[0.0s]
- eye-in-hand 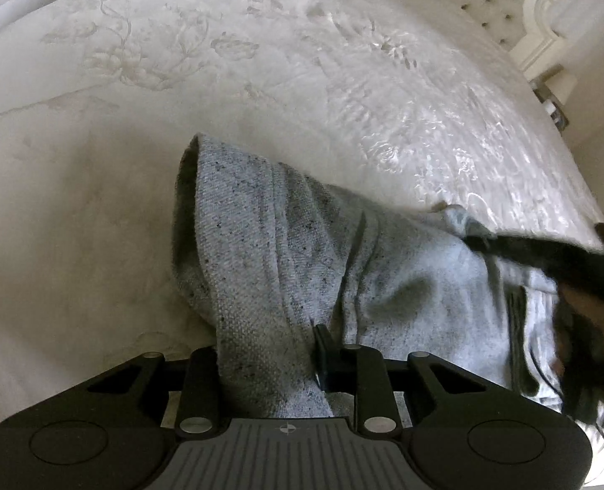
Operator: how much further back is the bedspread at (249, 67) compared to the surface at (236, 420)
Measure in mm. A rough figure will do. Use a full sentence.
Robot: How much farther the bedspread at (249, 67) is than the surface at (236, 420) from the camera: 201 mm.
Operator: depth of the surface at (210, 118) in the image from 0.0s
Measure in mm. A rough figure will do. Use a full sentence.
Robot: The depth at the surface at (210, 118) in the image from 0.0s is 206 mm.
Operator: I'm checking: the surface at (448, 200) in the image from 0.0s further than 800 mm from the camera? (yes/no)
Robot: No.
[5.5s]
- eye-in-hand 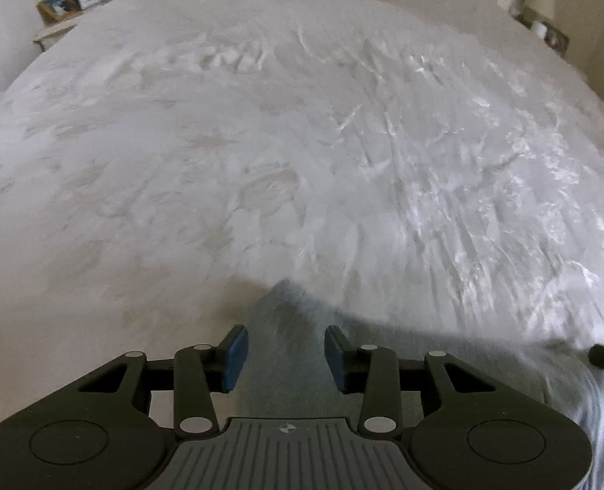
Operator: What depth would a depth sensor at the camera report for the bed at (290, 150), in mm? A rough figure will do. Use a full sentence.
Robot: The depth at the bed at (290, 150) is 284 mm.
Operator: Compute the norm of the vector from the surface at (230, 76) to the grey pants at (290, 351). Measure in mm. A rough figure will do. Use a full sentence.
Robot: The surface at (230, 76) and the grey pants at (290, 351) are 347 mm apart.
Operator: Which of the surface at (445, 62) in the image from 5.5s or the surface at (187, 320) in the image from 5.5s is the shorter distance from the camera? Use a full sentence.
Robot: The nearer to the camera, of the surface at (445, 62) in the image from 5.5s and the surface at (187, 320) in the image from 5.5s, is the surface at (187, 320) in the image from 5.5s.
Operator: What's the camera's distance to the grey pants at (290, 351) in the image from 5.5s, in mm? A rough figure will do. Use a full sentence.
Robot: The camera sees the grey pants at (290, 351) in the image from 5.5s at a depth of 181 mm.
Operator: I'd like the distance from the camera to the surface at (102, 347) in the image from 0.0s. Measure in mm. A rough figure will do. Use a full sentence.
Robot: The depth at the surface at (102, 347) in the image from 0.0s is 112 mm.
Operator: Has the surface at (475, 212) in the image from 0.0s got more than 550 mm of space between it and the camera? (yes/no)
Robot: No.
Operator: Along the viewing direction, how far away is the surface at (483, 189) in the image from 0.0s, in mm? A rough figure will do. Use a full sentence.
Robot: The z-distance from the camera to the surface at (483, 189) in the image from 0.0s is 379 mm.
